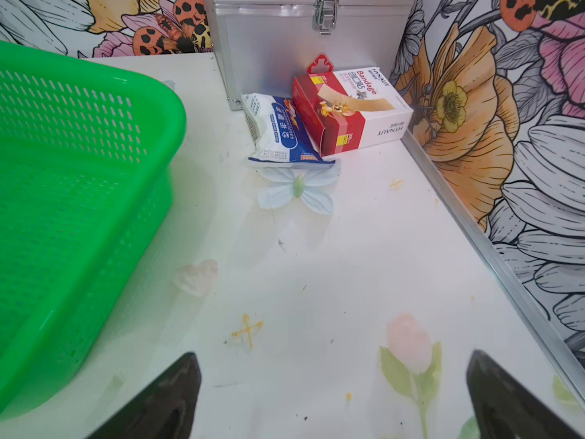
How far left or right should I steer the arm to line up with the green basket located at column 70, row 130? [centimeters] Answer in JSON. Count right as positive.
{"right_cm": -25.7}

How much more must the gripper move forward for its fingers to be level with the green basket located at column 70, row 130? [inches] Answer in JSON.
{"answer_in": 8.0}

